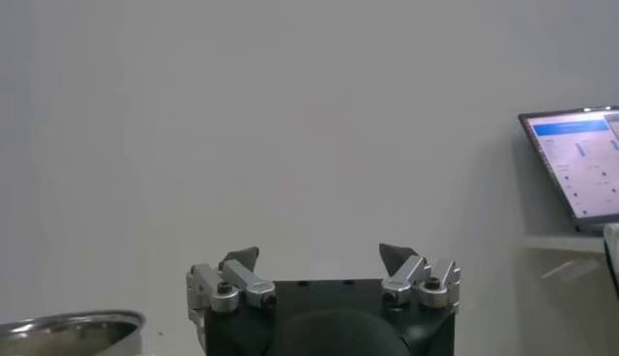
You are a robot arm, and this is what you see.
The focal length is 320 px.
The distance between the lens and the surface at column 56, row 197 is 603 millimetres.
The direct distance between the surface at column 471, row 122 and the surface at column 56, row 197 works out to 843 millimetres.
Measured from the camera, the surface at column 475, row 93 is 678 millimetres away.
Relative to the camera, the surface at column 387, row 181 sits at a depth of 644 millimetres.
